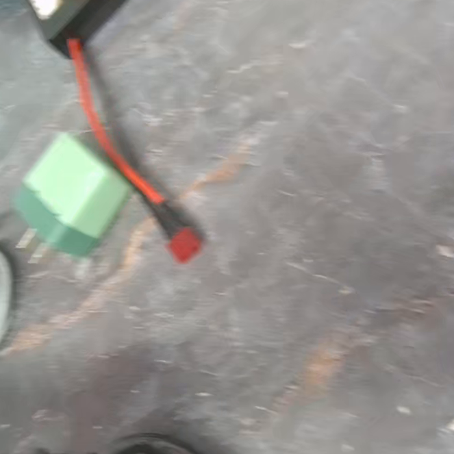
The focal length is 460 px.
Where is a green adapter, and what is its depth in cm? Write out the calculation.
Position in the image: (74, 192)
Endpoints: (39, 239), (100, 158)
Apparent size = sqrt((100 - 39)^2 + (239 - 158)^2) = 101 px
Physical size: about 4.8 cm
Depth = focal length * physical size / apparent size = 460 * 4.8 / 101 = 21.9 cm
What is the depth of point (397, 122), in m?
0.196
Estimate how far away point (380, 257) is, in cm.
18.9
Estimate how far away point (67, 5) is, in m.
0.260
